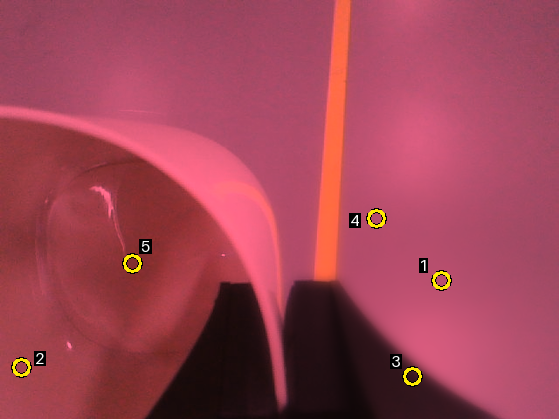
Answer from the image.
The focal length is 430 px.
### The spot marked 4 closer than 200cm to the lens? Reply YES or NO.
YES.

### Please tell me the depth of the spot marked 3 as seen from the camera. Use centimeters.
Maybe 7cm.

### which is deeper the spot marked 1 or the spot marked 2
The spot marked 1 is farther.

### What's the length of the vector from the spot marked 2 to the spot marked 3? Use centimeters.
Just about 18cm.

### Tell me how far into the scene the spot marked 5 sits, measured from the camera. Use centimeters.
Its depth is about 20cm.

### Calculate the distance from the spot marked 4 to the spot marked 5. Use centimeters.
That's roughly 105cm.

